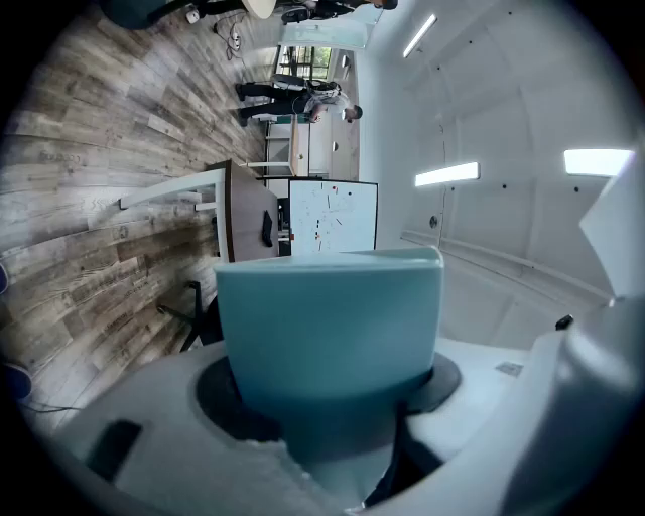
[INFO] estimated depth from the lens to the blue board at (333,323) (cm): 5
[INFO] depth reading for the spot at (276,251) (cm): 125
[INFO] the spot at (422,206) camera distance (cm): 315
